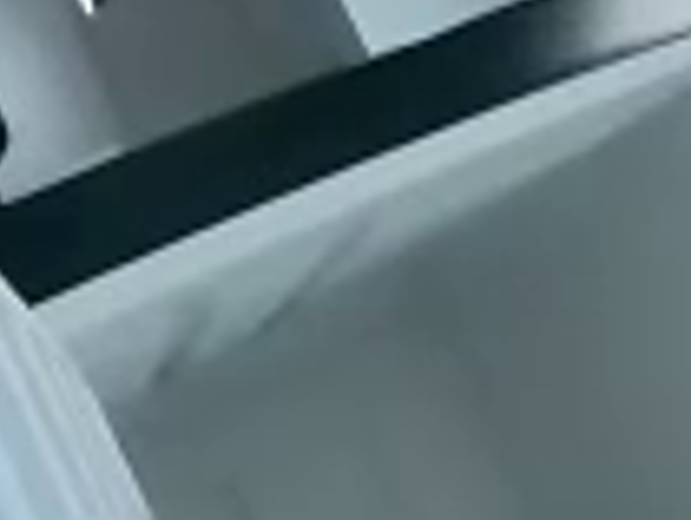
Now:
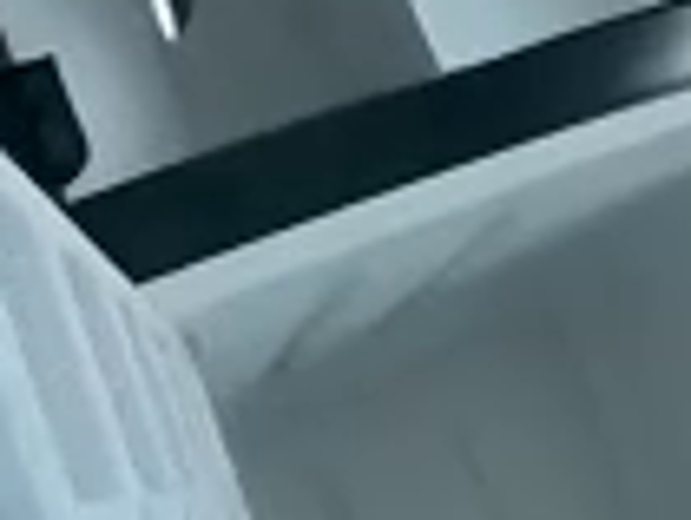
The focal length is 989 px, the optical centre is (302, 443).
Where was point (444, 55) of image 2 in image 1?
[360, 28]
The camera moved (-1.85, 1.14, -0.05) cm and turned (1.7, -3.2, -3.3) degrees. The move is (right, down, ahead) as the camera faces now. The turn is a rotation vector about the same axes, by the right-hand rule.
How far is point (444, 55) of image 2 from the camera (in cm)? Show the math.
Match in image 1: (360, 28)
Lens distortion: too large to triangulate
Depth by eye: about 255.4 cm
